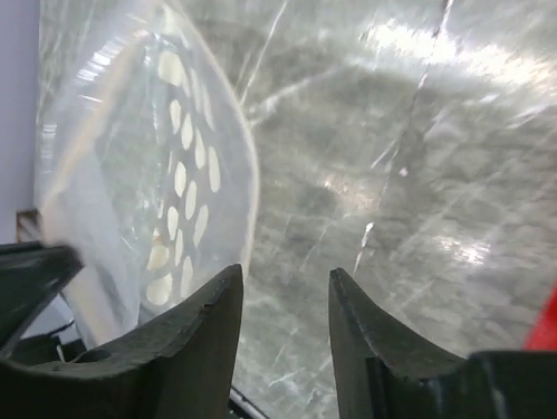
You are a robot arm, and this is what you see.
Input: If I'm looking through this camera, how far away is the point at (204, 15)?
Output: I'd say 14.8in.
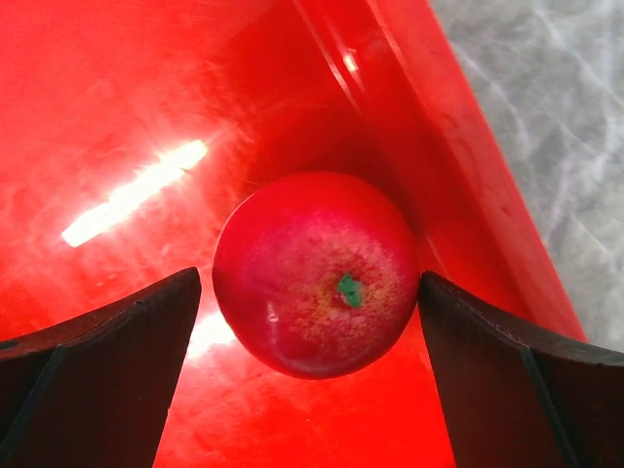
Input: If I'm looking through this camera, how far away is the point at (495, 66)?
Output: I'd say 6.6in.
